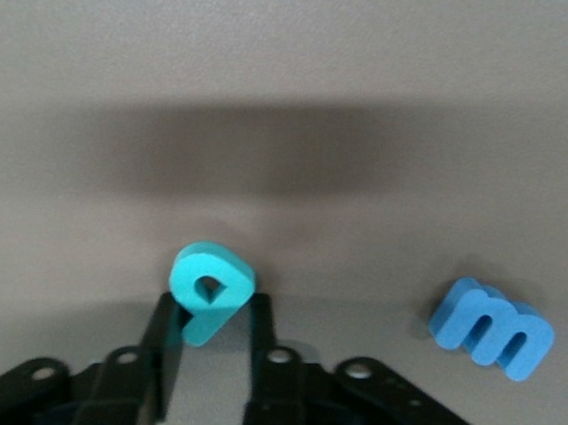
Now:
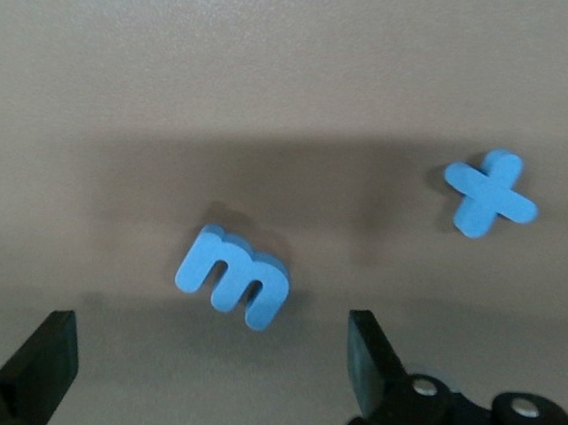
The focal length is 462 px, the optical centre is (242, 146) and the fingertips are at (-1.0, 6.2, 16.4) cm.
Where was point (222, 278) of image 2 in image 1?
[486, 333]
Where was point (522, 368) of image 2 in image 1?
out of view
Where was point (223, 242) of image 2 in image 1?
[490, 298]
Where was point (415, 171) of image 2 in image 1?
out of view
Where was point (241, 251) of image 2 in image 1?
[508, 305]
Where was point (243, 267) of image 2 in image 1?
[508, 321]
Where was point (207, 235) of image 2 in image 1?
[473, 292]
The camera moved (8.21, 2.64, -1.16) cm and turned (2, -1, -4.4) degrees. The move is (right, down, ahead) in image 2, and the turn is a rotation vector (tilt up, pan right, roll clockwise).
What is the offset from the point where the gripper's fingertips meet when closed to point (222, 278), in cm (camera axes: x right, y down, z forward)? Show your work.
In image 1: (486, 333)
Lens distortion: small
Without the rotation = (486, 333) rotated by (-2, 1, 4.4) degrees = (484, 373)
Shift in x = 484 - 222 = 262 px
Pixels from centre = 484 - 242 = 242 px
Depth = (focal length * move right - pixels from centre * move ahead) / shift = (462 * 8.21 - 242 * (-1.16)) / 262 = (3793.02 - (-280.72)) / 262 = 4073.74 / 262 = 15.5 cm
Right of the camera = (x - centre x) * depth / focal length = (222 - 242) * 15.5 / 462 = -0.7 cm
Down from the camera = (y - centre y) * depth / focal length = (278 - 146) * 15.5 / 462 = 4.4 cm
Offset = (right, down, depth) - fingertips = (-0.7, 4.4, 15.5) - (-1.0, 6.2, 16.4) = (0.3, -1.8, -0.9) cm
Would the fingertips close on that exact spot? no
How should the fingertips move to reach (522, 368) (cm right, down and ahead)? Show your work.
In image 1: out of view, so can't triangulate
Depth by eye ≈ 16.3 cm
Right of the camera = (x - centre x) * depth / focal length = (522 - 242) * 16.3 / 462 = 9.9 cm
Down from the camera = (y - centre y) * depth / focal length = (368 - 146) * 16.3 / 462 = 7.8 cm
Offset = (right, down, depth) - fingertips = (9.9, 7.8, 16.3) - (-1.0, 6.2, 16.4) = (10.9, 1.6, -0.1) cm
Would the fingertips close on that exact spot? no
